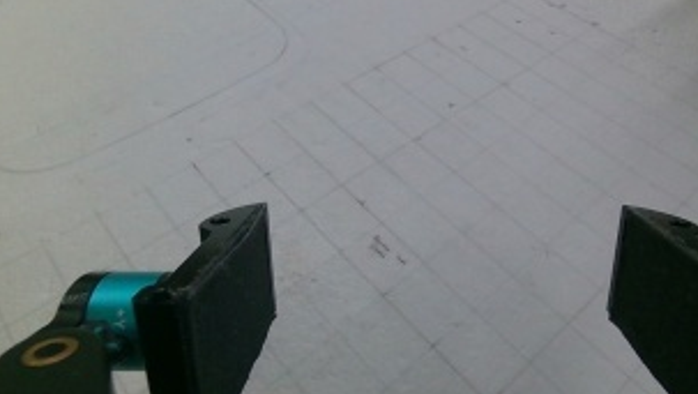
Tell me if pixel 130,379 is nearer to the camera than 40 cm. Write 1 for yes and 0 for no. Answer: 1
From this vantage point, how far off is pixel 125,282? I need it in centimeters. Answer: ~8.2 cm
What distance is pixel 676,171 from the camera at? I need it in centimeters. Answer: ~20.3 cm
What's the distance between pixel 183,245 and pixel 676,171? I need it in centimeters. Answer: ~20.2 cm
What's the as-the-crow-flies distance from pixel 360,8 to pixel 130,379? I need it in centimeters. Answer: ~21.6 cm
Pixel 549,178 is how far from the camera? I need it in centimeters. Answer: ~20.1 cm
